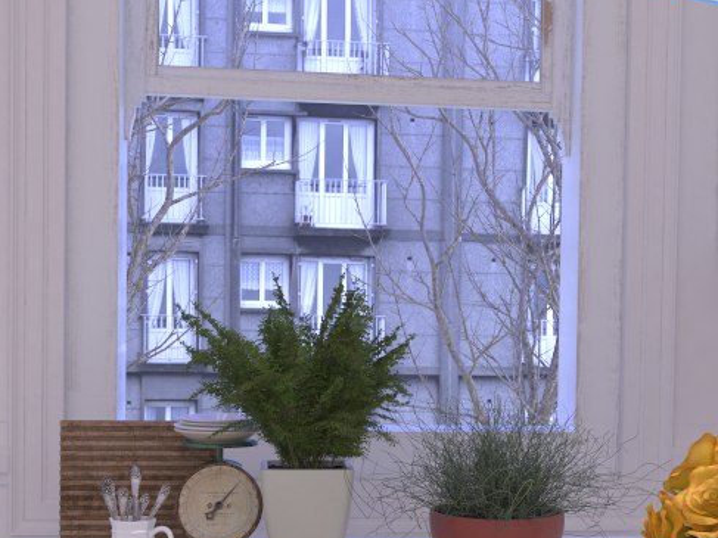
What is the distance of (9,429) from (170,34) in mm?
945

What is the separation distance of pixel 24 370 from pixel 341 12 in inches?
42.1

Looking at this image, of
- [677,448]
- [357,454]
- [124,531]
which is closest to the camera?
[124,531]

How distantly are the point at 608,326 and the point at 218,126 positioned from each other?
11.7ft

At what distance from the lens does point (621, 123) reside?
298cm

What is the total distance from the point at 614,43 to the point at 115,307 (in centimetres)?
126

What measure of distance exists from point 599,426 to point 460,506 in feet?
2.67

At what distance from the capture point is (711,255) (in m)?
2.95

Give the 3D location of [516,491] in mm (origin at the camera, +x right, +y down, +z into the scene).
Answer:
(267, 377, 2184)

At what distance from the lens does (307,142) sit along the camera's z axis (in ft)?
20.5

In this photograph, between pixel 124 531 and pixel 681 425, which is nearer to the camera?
pixel 124 531

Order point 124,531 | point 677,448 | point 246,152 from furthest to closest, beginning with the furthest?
point 246,152
point 677,448
point 124,531

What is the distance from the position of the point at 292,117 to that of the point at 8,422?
142 inches

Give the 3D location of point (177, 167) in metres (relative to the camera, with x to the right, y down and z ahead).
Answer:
(-0.83, -0.47, 6.20)

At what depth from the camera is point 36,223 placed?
2.83m

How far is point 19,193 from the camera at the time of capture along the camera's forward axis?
2828 millimetres

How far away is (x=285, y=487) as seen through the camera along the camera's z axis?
227cm

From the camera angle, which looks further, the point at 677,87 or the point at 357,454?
the point at 677,87

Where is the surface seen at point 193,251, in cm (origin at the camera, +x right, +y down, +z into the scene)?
(-76, -8, 619)

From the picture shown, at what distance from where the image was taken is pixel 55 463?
2821mm

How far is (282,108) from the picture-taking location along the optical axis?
6.24 meters

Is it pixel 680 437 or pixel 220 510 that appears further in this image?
pixel 680 437

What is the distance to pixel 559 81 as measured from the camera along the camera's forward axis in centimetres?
307
